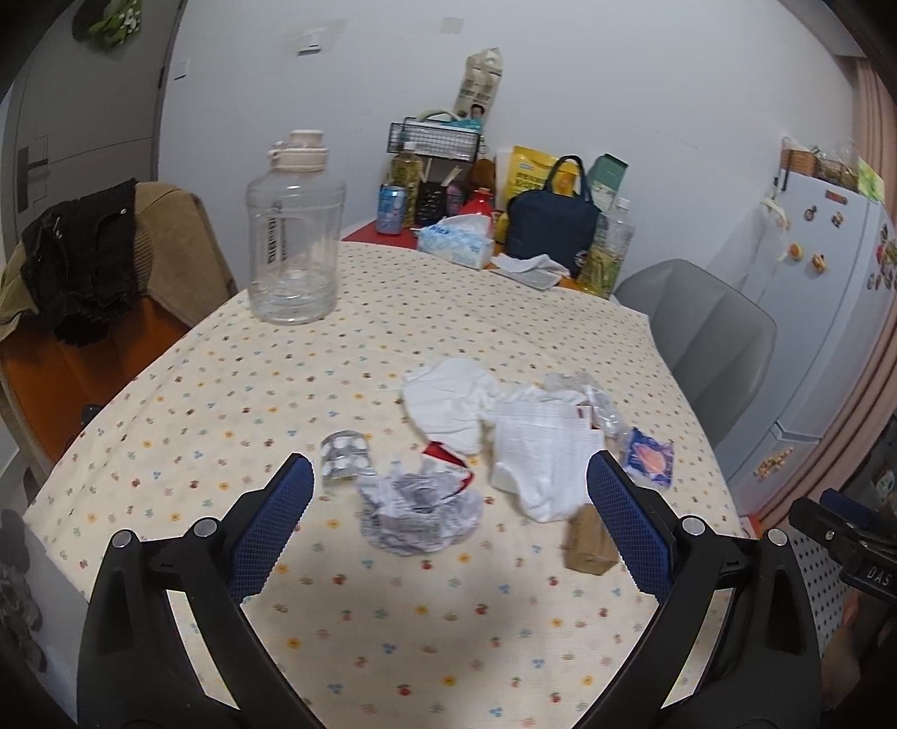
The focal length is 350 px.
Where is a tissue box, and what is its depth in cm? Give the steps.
Location: (457, 241)
Endpoints: (417, 242), (492, 242)
Apparent size = 492 - 417 = 75 px
True size ~ 15.0 cm
Depth = focal length * true size / apparent size = 350 * 15.0 / 75 = 70.0 cm
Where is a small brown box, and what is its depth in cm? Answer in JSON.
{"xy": [589, 541], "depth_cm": 19.7}
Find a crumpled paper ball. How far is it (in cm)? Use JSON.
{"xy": [418, 513], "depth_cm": 16.8}
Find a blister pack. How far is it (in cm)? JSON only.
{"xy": [345, 453], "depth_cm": 22.7}
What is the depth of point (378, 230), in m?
0.777
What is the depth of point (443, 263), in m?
0.649
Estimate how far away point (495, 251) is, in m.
0.823
